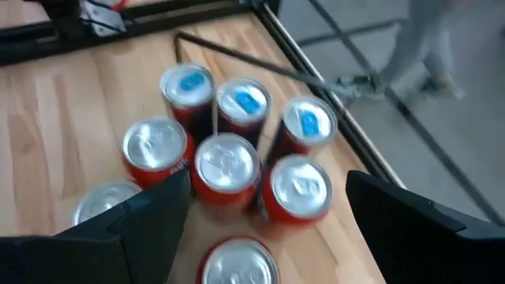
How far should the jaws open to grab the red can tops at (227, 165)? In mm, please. 60 millimeters
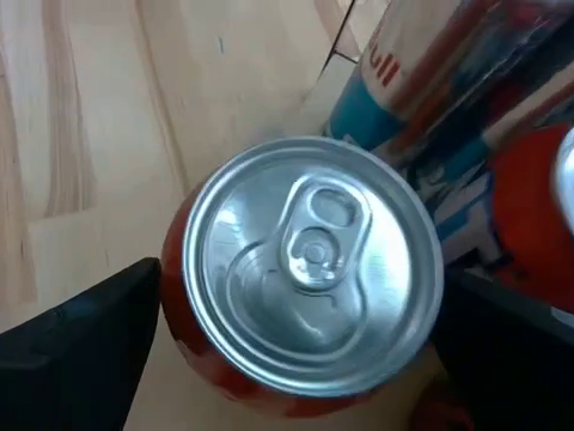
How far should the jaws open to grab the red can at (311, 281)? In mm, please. 56 millimeters
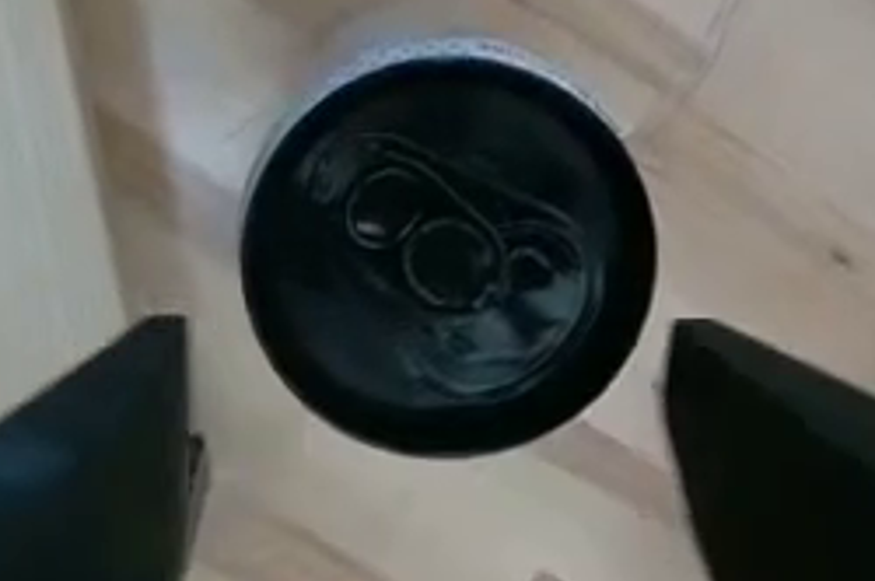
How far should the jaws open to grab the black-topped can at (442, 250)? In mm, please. 54 millimeters
